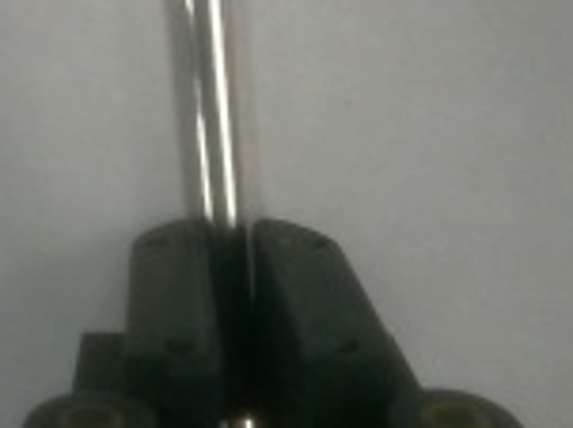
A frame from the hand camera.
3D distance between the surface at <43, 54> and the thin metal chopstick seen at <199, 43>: 0.02 m
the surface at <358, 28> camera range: 0.11 m
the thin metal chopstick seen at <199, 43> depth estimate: 0.10 m
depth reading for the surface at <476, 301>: 0.12 m
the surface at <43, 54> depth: 0.10 m
